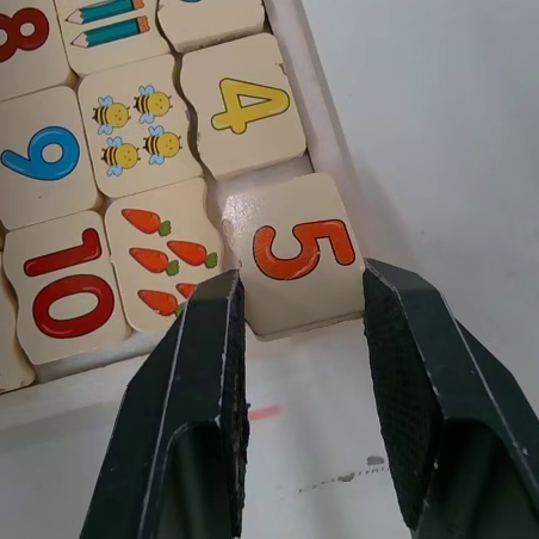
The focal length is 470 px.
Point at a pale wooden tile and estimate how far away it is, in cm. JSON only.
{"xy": [287, 231], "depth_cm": 10.1}
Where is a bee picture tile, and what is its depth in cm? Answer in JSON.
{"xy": [134, 110], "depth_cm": 12.4}
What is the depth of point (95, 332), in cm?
11.9
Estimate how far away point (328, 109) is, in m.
0.124
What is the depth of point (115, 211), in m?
0.122
